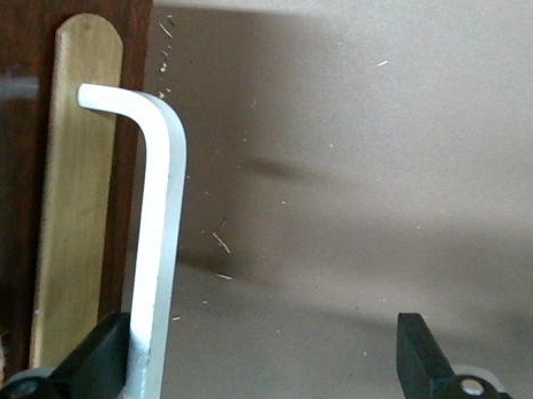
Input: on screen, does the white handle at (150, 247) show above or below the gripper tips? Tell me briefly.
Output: The white handle at (150, 247) appears above the gripper tips in the picture.
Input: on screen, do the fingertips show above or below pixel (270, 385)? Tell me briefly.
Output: The fingertips appear above pixel (270, 385) in the frame.
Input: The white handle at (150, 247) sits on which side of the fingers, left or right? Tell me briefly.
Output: Measured against the claw, the white handle at (150, 247) lies left.
